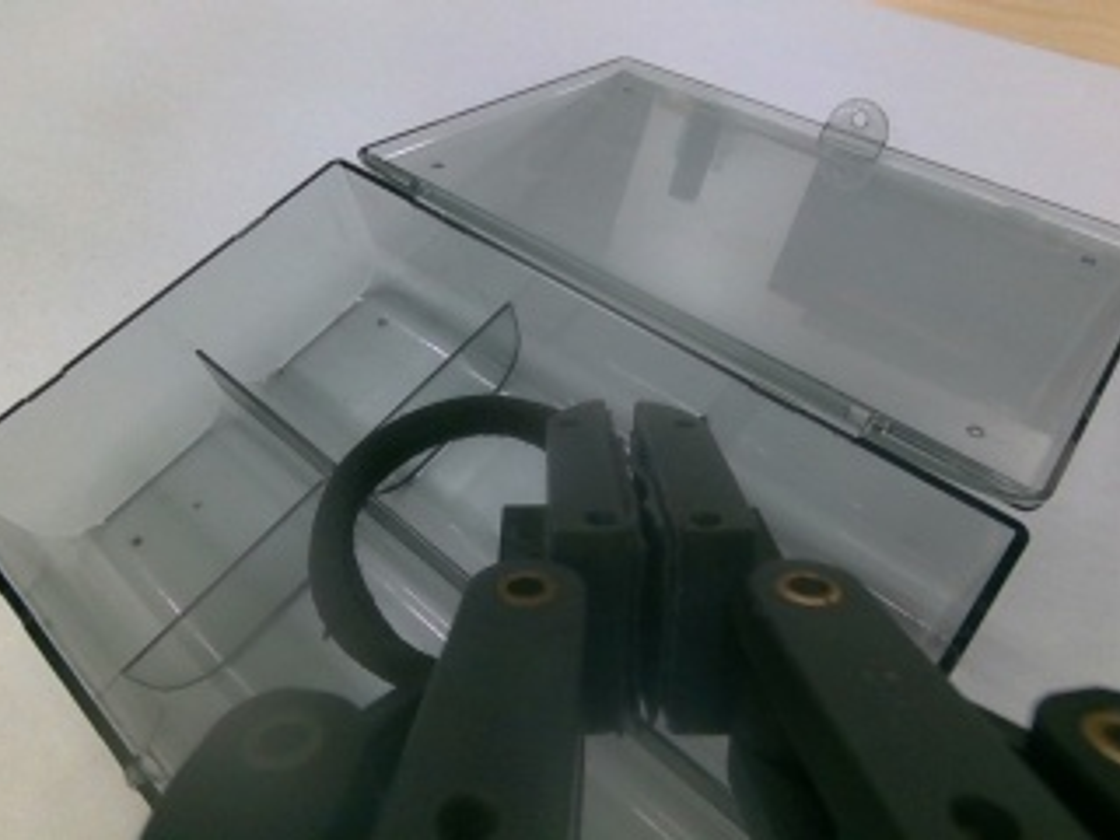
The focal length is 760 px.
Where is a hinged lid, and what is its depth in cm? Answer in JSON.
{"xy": [922, 302], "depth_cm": 20.2}
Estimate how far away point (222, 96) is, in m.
0.307
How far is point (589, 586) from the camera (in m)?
0.076
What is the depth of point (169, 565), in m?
0.192
